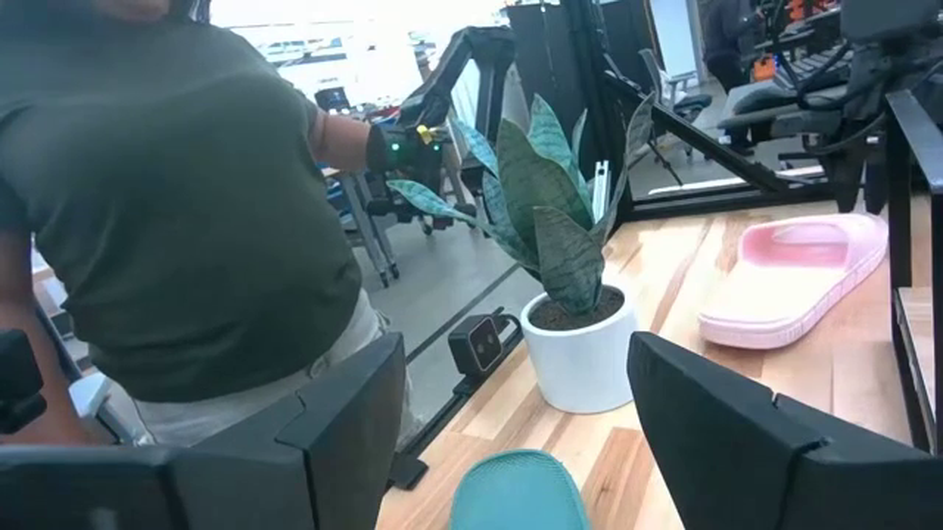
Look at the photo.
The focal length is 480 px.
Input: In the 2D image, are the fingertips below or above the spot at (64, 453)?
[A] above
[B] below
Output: A
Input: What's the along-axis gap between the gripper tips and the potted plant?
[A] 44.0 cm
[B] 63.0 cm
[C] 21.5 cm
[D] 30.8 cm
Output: C
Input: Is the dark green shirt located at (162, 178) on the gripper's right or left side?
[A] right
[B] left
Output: B
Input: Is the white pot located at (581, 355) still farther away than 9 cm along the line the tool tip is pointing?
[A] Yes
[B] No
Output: A
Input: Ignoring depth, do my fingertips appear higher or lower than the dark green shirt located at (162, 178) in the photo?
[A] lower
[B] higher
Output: A
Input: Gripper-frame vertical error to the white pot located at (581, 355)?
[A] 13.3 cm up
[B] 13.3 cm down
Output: B
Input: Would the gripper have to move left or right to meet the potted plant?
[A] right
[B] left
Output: A
